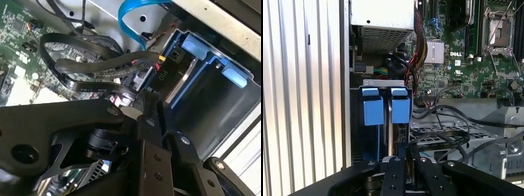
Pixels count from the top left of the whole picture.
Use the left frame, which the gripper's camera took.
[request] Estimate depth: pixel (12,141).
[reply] The camera is 7.3 centimeters from pixel (12,141).
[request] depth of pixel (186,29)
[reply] Pixel (186,29) sits about 15.6 centimeters away.
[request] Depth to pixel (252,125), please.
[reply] About 15.5 centimeters from the camera.
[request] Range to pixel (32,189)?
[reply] Maybe 7.1 centimeters.
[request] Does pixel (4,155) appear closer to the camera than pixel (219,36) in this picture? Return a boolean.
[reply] True
